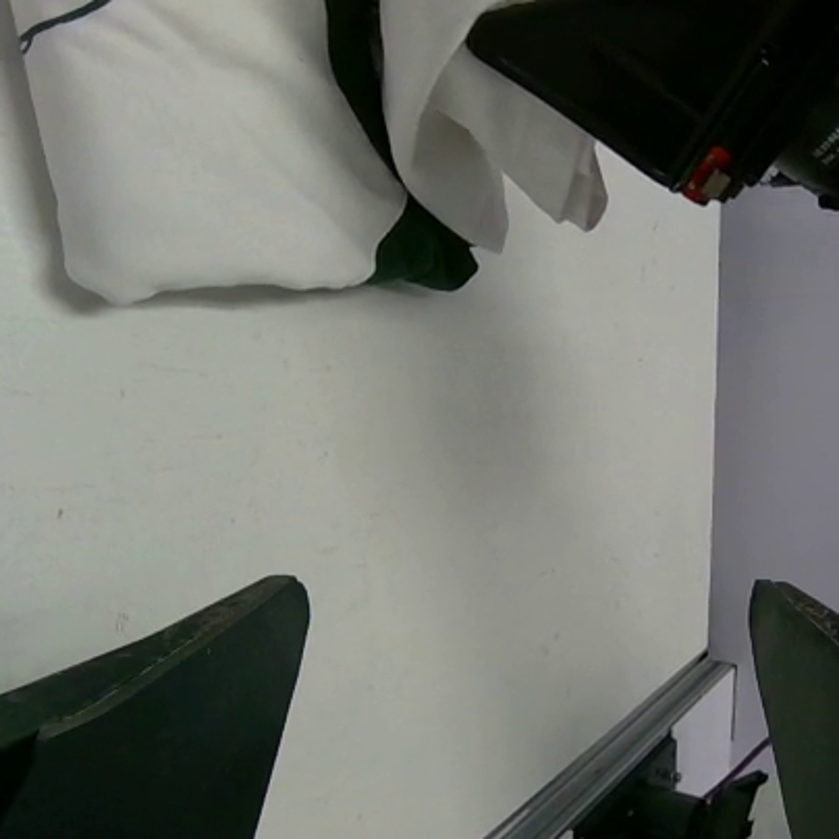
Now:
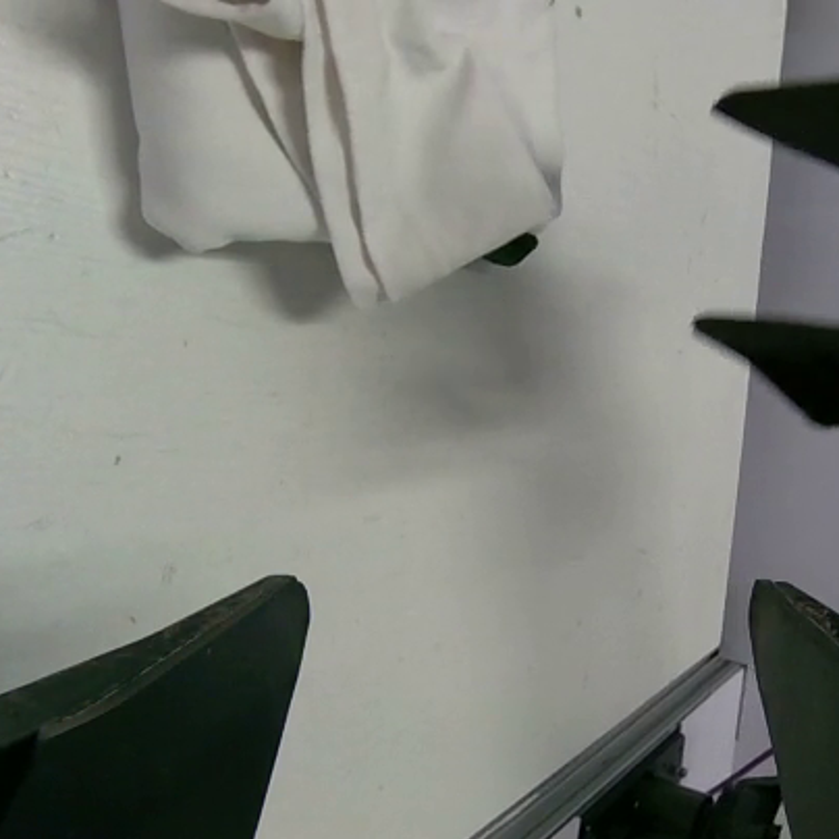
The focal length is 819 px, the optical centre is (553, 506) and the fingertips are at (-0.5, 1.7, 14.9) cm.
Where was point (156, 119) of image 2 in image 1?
[73, 178]
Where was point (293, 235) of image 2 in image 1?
[223, 280]
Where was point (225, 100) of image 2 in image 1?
[141, 154]
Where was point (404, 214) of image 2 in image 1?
[338, 248]
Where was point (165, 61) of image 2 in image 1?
[77, 122]
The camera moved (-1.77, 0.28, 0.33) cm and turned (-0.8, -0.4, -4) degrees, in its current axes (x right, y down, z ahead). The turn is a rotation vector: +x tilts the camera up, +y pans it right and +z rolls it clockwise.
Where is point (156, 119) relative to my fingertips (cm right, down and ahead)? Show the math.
Match in image 1: (73, 178)
Lens distortion: small
Corrected for the turn = (73, 178) rotated by (0.8, 0.4, 4) degrees = (102, 133)
Shift in x = 102 - 156 = -54 px
Pixels from centre = 102 - 553 = -451 px
Depth = (focal length * move right - pixels from centre * move ahead) / shift = (819 * (-1.77) - (-451) * 0.33) / (-54) = (-1449.63 - (-148.83)) / (-54) = -1300.8 / (-54) = 24.1 cm
Right of the camera: about -11.8 cm
Down from the camera: about -11.6 cm
Offset = (right, down, depth) - fingertips = (-11.8, -11.6, 24.1) - (-0.5, 1.7, 14.9) = (-11.3, -13.3, 9.2) cm
Would closing now pinch that exact spot? no
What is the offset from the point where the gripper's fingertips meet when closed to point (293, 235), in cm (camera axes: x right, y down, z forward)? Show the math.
Match in image 1: (223, 280)
Lens distortion: small
Corrected for the turn = (223, 280) rotated by (0.8, 0.4, 4) degrees = (245, 246)
Shift in x = 245 - 293 = -48 px
Pixels from centre = 245 - 553 = -308 px
Depth = (focal length * move right - pixels from centre * move ahead) / shift = (819 * (-1.77) - (-308) * 0.33) / (-48) = (-1449.63 - (-101.64)) / (-48) = -1347.99 / (-48) = 28.1 cm
Right of the camera = (x - centre x) * depth / focal length = (293 - 553) * 28.1 / 819 = -8.9 cm
Down from the camera = (y - centre y) * depth / focal length = (235 - 506) * 28.1 / 819 = -9.3 cm
Offset = (right, down, depth) - fingertips = (-8.9, -9.3, 28.1) - (-0.5, 1.7, 14.9) = (-8.4, -11.0, 13.2) cm
Would closing now pinch that exact spot? no
